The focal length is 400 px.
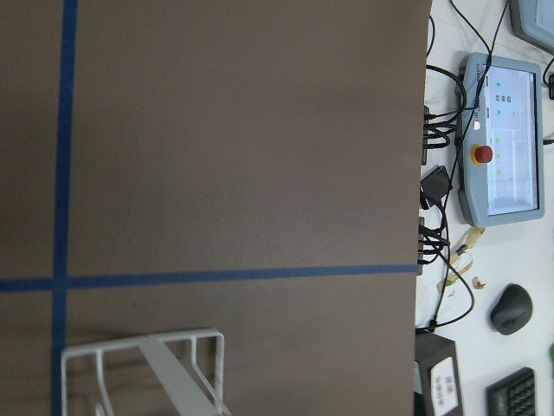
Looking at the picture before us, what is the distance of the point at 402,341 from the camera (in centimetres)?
49.9

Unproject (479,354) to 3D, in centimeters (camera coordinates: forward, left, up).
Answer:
(73.8, -37.1, -27.2)

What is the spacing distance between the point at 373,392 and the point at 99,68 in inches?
17.70

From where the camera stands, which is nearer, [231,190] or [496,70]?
[231,190]

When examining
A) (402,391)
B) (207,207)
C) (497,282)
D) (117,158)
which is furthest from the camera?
(497,282)

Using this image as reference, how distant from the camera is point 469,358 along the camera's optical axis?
72.4cm

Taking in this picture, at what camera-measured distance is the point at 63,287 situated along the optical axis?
0.315 m

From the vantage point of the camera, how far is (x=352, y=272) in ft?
1.501

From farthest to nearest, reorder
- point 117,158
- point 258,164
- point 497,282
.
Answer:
point 497,282
point 258,164
point 117,158

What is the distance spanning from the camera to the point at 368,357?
472mm

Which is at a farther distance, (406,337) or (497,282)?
(497,282)

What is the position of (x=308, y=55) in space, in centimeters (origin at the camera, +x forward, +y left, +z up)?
(41.9, -3.2, 15.9)

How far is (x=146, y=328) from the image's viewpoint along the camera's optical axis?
0.347 m

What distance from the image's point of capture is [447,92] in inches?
26.59

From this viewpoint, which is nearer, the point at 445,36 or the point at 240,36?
the point at 240,36

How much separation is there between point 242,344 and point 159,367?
12.0cm

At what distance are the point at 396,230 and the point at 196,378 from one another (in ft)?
0.925

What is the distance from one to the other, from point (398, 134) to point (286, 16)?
190mm

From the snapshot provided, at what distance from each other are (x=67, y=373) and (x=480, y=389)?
0.722 meters

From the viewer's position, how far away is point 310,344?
1.417 feet

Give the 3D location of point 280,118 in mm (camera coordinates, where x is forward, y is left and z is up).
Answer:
(405, -2, 90)

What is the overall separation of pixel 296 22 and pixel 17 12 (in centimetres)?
24.5

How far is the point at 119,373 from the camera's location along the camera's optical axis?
33.4cm
